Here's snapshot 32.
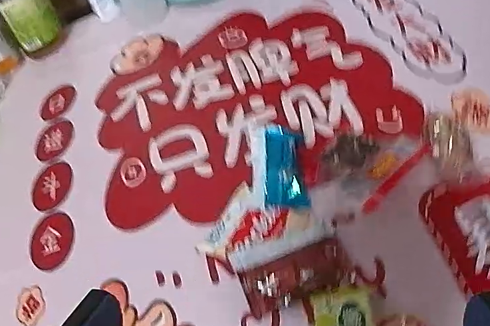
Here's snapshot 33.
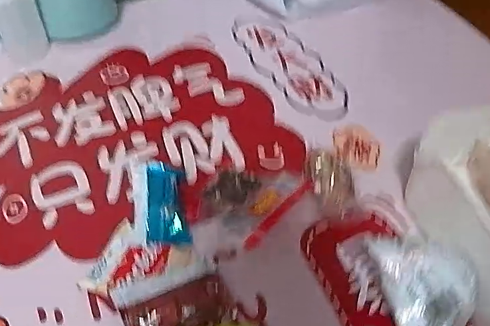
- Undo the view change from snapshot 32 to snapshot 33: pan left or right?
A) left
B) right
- A) left
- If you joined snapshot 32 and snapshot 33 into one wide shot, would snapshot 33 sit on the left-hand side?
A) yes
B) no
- B) no
